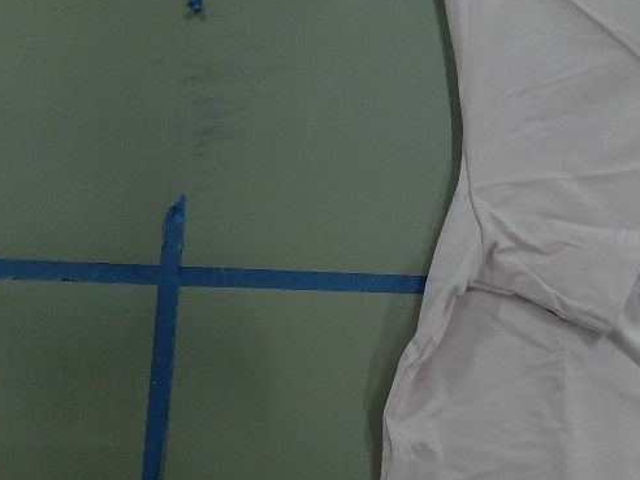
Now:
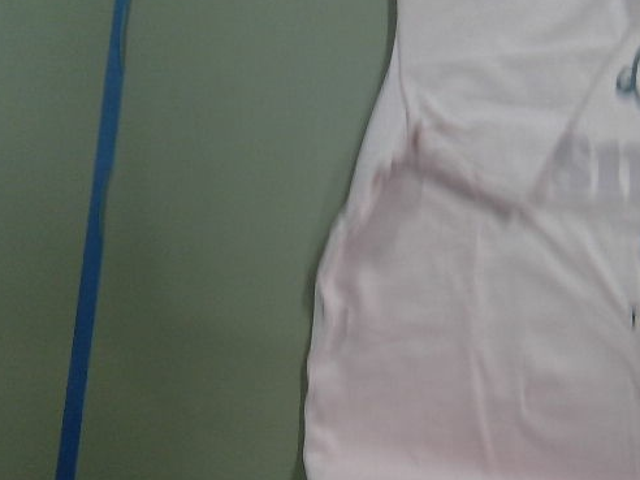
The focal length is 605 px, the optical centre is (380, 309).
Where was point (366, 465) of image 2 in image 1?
out of view
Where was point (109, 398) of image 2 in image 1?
out of view
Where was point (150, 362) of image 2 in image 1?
out of view
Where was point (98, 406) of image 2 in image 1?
out of view
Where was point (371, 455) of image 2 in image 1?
out of view
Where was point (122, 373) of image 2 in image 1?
out of view
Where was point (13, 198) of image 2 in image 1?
out of view
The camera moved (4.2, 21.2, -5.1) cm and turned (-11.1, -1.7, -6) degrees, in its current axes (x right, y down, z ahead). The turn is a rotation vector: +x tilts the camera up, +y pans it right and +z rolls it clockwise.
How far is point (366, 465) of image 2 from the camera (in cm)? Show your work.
In image 1: out of view, so can't triangulate
Estimated depth ≈ 33.9 cm
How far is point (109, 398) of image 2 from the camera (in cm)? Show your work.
In image 1: out of view, so can't triangulate
Estimated depth ≈ 33.4 cm
